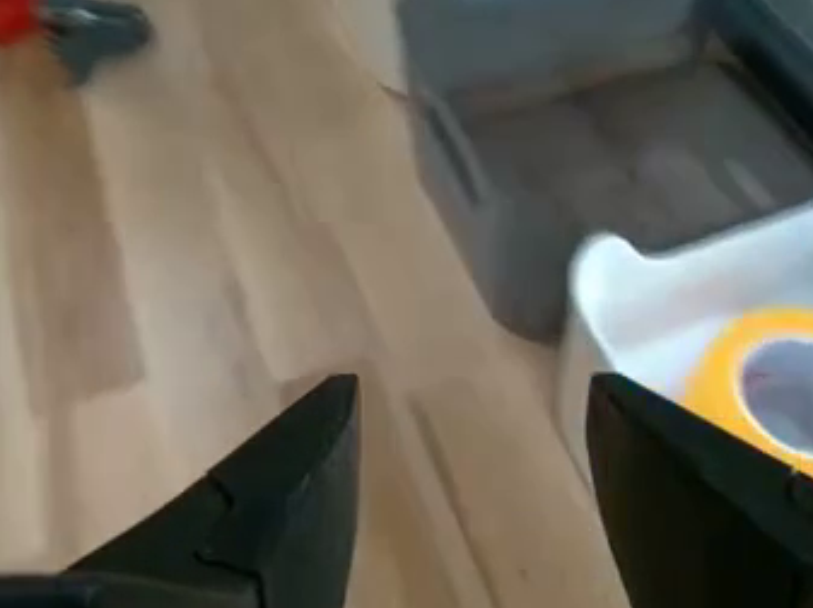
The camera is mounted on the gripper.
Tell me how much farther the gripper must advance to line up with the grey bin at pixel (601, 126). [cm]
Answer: The along-axis distance from the fingertips to the grey bin at pixel (601, 126) works out to 27.3 cm.
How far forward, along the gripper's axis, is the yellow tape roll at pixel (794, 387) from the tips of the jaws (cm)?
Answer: Ignoring sideways offset, the yellow tape roll at pixel (794, 387) is ahead of the fingertips along the approach axis by 12.2 cm.
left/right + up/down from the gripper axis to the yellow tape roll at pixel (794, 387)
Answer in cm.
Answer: To line the gripper up with the yellow tape roll at pixel (794, 387) in its own frame, it should move 11.1 cm to the right and 6.5 cm down.
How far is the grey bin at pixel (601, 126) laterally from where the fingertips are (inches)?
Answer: The arm's lateral step to align the jaws with the grey bin at pixel (601, 126) is 3.1 in to the right.
